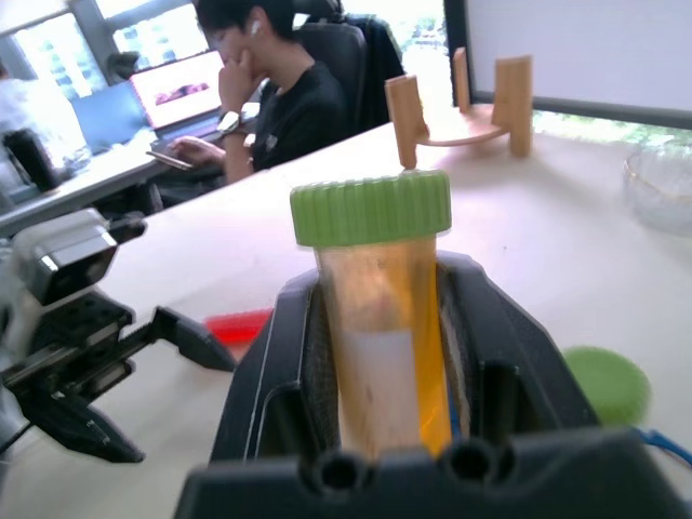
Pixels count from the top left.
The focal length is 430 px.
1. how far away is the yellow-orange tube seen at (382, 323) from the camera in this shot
around 86 millimetres
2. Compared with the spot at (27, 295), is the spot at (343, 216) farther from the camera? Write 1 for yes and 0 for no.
0
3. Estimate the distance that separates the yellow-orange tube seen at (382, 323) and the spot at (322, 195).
around 28 millimetres
